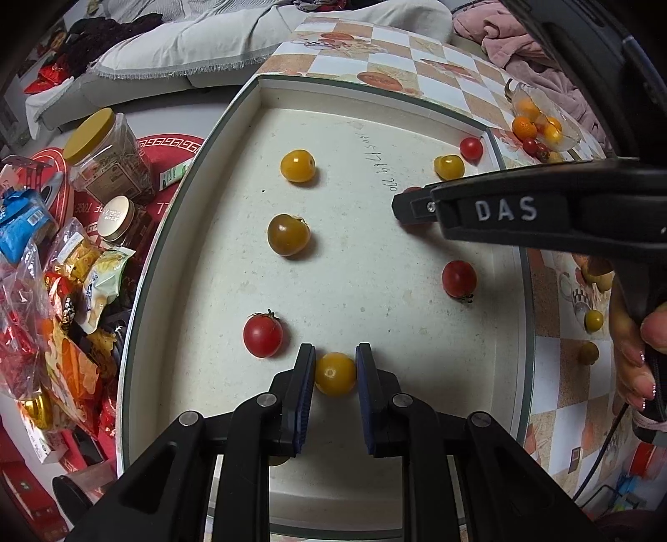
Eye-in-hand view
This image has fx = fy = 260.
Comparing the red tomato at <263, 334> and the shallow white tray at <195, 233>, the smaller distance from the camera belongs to the red tomato.
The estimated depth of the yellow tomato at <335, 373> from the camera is 110 mm.
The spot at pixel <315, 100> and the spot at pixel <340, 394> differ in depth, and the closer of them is the spot at pixel <340, 394>.
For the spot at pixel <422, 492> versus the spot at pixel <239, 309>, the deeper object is the spot at pixel <239, 309>.
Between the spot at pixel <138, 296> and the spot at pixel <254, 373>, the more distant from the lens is the spot at pixel <254, 373>.
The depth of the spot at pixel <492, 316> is 150 mm.
